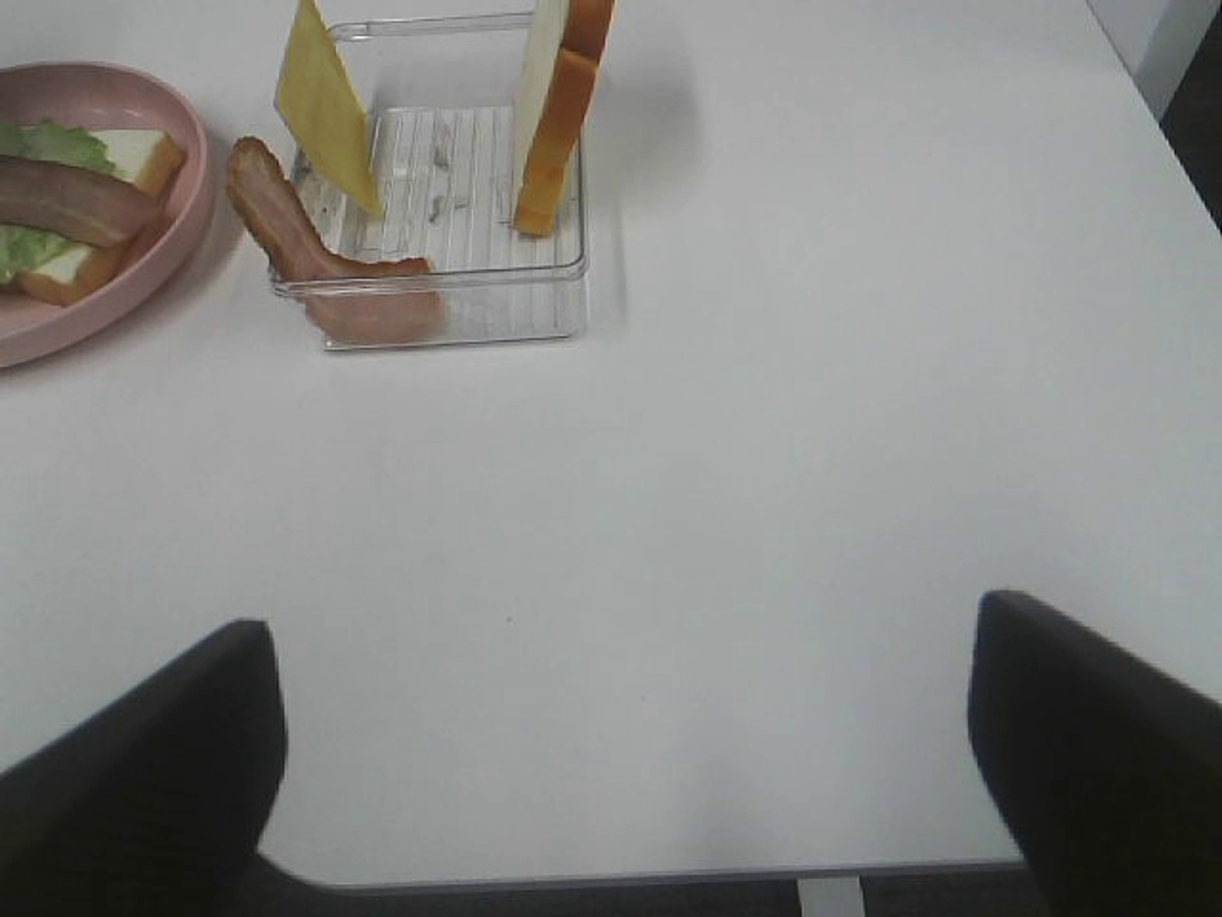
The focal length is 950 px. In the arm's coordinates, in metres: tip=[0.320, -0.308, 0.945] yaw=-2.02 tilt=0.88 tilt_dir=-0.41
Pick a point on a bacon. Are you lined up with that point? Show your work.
Bacon: at (83, 205)
Going straight down, the gripper lands at: (623, 851)
Gap right in the picture ≈ -0.252 m
Gap up in the picture ≈ 0.283 m
Picture right, in the arm's axes = (cos(yaw), sin(yaw)) = (cos(-2.02), sin(-2.02)) = (-0.434, -0.901)
Picture up, in the arm's axes = (-sin(yaw), cos(yaw)) = (0.901, -0.434)
Move = gap right × picture right + gap up × picture up = -0.252 × (-0.434, -0.901) + 0.283 × (0.901, -0.434) = (0.364, 0.104) m
New position = tip + move = (0.320, -0.308) + (0.364, 0.104) = (0.684, -0.204) m
Length of the move = √(0.364² + 0.104²) = 0.379 m
Lined up (within 0.02 m)? 0.379 ≥ 0.02, so no
